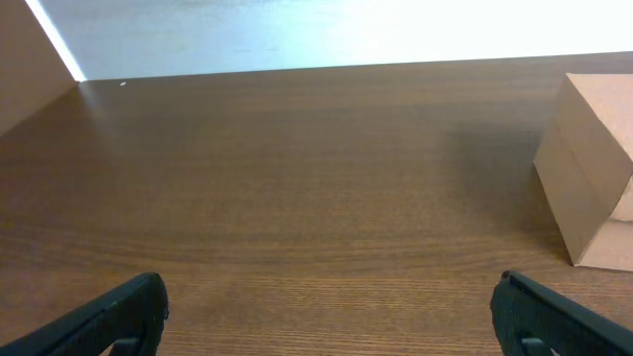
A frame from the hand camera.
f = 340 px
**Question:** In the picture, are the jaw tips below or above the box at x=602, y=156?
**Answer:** Below

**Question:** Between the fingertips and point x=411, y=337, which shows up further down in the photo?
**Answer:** Point x=411, y=337

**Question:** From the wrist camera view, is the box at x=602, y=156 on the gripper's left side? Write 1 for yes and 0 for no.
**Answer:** 0

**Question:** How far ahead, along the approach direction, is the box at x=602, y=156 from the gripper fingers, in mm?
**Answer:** About 144 mm

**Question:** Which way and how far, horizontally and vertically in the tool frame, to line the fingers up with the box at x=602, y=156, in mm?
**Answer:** 186 mm to the right and 22 mm down

